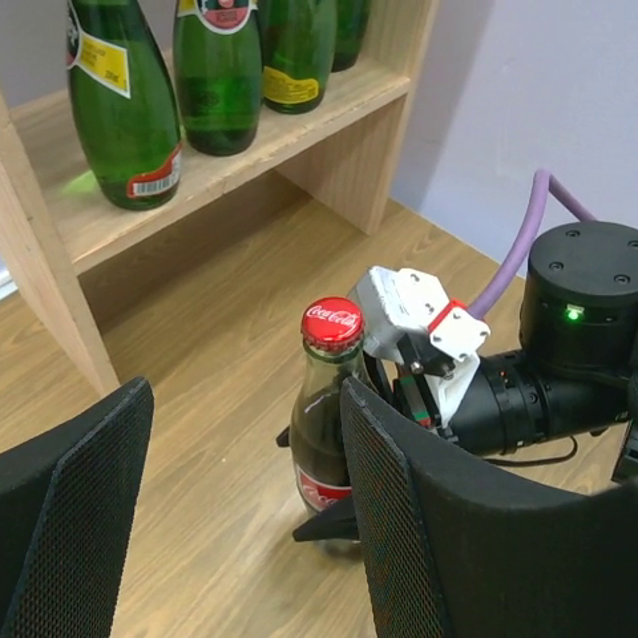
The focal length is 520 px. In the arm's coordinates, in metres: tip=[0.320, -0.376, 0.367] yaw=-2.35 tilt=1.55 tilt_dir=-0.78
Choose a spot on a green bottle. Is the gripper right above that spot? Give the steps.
Green bottle: pixel (298, 36)
Spot straight below the gripper: (245, 614)
Offset right in the image ≈ 0.035 m
Offset up in the image ≈ 0.353 m
Image right, in the arm's axes = (cos(yaw), sin(yaw)) = (cos(-2.35), sin(-2.35)) = (-0.703, -0.711)
Image up, in the arm's axes = (-sin(yaw), cos(yaw)) = (0.711, -0.703)
Move = offset right × image right + offset up × image up = 0.035 × (-0.703, -0.711) + 0.353 × (0.711, -0.703) = (0.226, -0.273) m
Goal = tip + move = (0.320, -0.376) + (0.226, -0.273) = (0.546, -0.649) m
Length of the move = √(0.226² + (-0.273)²) = 0.354 m
Lined up (within 0.02 m)? 0.354 ≥ 0.02, so no
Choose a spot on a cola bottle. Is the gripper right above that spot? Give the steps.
Cola bottle: pixel (334, 324)
Spot straight below the gripper: (245, 614)
Offset right in the image ≈ 0.037 m
Offset up in the image ≈ 0.058 m
Image right, in the arm's axes = (cos(yaw), sin(yaw)) = (cos(-2.35), sin(-2.35)) = (-0.703, -0.711)
Image up, in the arm's axes = (-sin(yaw), cos(yaw)) = (0.711, -0.703)
Move = offset right × image right + offset up × image up = 0.037 × (-0.703, -0.711) + 0.058 × (0.711, -0.703) = (0.015, -0.067) m
Goal = tip + move = (0.320, -0.376) + (0.015, -0.067) = (0.335, -0.443) m
Length of the move = √(0.015² + (-0.067)²) = 0.069 m
Lined up (within 0.02 m)? 0.069 ≥ 0.02, so no
